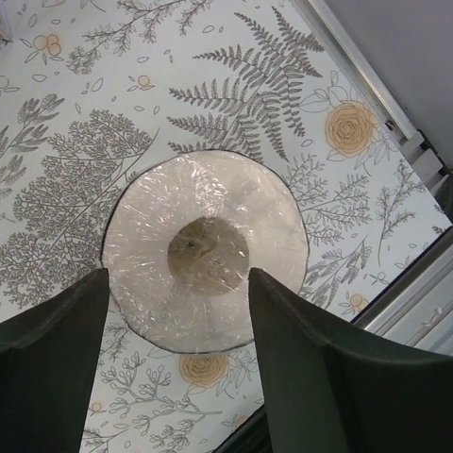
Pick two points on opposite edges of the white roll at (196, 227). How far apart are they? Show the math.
Real size ≈ 9.4 cm
Edges: (174, 159), (236, 345)
Size in pixels = √((236 - 174)² + (345 - 159)²) = 196 px
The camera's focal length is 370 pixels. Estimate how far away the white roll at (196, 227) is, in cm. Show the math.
Depth = focal length · real size / size in pixels = 370 · 9.4 / 196 = 17.7 cm
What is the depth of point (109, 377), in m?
0.283
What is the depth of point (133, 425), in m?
0.291
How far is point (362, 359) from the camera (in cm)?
6.0
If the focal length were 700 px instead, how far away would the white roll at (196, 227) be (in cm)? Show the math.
Depth = focal length · real size / size in pixels = 700 · 9.4 / 196 = 33.6 cm
